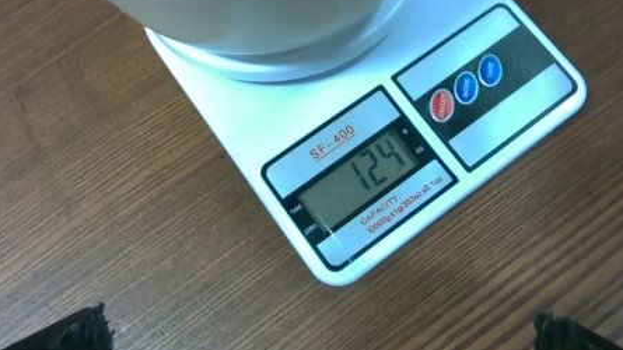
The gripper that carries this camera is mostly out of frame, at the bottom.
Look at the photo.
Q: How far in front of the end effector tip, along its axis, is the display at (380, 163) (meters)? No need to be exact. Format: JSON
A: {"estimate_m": 0.11}
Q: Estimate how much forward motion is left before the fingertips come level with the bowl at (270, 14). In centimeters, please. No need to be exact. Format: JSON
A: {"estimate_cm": 8}
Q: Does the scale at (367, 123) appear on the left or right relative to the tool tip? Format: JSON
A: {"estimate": "right"}
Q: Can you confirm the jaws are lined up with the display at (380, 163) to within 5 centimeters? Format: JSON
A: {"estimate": true}
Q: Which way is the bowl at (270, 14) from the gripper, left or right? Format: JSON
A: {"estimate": "left"}
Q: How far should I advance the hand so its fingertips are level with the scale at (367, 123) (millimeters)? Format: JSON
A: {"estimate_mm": 121}
